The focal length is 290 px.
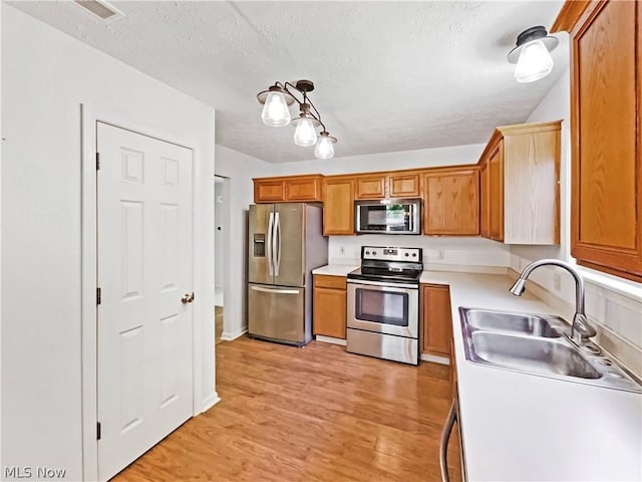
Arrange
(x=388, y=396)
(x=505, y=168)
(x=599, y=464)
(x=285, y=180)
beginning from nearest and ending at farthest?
(x=599, y=464)
(x=505, y=168)
(x=388, y=396)
(x=285, y=180)

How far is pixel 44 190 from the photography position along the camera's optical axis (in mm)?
1383

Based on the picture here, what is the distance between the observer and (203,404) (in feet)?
7.39

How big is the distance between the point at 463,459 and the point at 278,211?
3045 millimetres

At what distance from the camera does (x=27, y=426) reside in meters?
1.34

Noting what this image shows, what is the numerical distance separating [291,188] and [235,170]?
0.75 metres

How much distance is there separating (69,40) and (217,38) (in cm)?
75

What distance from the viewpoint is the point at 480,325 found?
181 centimetres

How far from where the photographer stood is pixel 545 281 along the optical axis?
209 cm

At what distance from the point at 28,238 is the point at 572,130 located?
2328mm

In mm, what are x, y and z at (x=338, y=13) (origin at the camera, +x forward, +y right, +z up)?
(1295, 79, 1025)

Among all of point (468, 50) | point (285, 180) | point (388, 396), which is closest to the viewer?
point (468, 50)

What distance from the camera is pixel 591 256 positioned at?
929 millimetres

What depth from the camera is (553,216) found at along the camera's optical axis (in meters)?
1.75

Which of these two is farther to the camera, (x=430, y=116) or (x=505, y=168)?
(x=430, y=116)

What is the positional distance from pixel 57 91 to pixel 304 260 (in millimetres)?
2516

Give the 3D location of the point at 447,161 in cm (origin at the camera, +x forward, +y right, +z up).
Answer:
(352, 155, 98)

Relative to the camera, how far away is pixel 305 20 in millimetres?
1343

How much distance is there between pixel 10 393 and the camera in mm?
1285

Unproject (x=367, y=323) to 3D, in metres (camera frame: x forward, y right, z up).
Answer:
(3.22, 0.52, -0.93)

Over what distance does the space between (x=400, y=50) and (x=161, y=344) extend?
7.68 ft

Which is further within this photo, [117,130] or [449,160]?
[449,160]

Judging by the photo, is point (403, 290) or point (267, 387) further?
point (403, 290)
